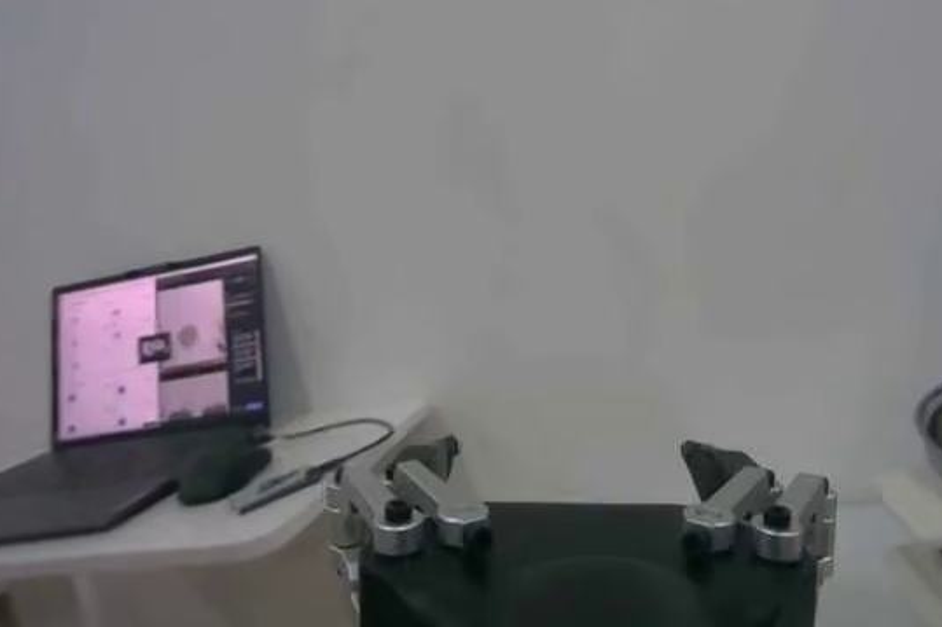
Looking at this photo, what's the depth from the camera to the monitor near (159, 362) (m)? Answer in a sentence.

In camera coordinates, the monitor near (159, 362) has a depth of 0.831 m.

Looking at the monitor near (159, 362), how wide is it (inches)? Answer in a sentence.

Side to side, the width of the monitor near (159, 362) is about 9.1 in.

